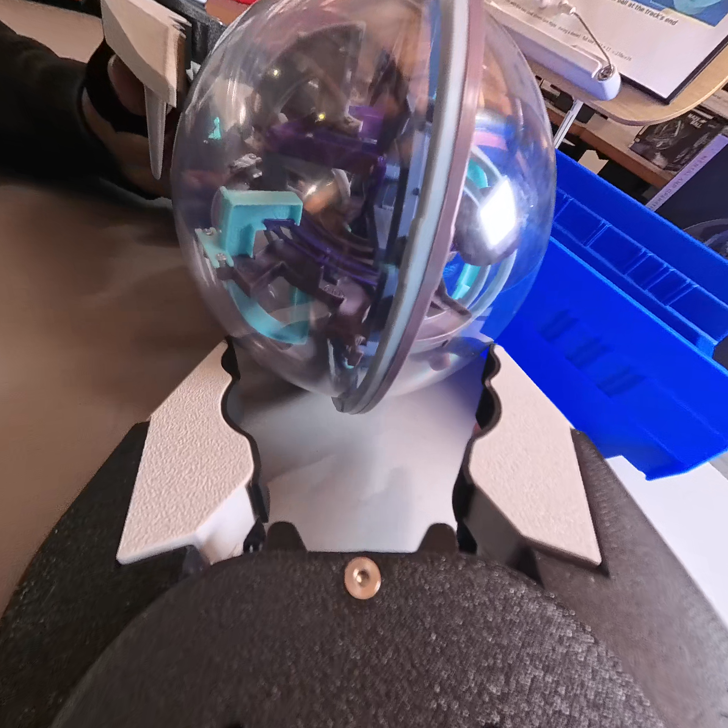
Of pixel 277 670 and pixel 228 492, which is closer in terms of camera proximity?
pixel 277 670

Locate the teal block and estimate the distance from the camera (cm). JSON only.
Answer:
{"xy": [252, 224], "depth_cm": 8.8}

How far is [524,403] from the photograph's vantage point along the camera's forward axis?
3.62 inches

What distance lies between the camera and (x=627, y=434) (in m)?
0.192

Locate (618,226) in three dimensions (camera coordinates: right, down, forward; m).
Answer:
(0.252, -0.136, 0.302)

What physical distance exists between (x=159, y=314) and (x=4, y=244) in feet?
0.330

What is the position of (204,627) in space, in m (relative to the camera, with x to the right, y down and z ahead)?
(-0.023, 0.038, 0.044)

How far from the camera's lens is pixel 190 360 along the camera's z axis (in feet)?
0.581

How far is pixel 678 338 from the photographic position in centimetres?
14.9

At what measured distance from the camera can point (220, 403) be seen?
91 millimetres

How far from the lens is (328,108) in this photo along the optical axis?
0.080 m

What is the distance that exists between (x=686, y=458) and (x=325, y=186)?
0.768 ft

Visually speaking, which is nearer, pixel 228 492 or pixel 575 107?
pixel 228 492

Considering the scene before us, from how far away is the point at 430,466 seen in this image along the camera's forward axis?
0.184 metres

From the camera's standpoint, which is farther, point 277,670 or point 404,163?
point 404,163

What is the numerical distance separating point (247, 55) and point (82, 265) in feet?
0.593

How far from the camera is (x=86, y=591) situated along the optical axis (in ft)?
0.167

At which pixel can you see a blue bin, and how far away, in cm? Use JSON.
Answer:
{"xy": [630, 307], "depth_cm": 15.9}

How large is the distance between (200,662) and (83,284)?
0.223 meters

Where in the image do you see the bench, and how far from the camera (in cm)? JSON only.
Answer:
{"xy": [79, 295], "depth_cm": 18.0}
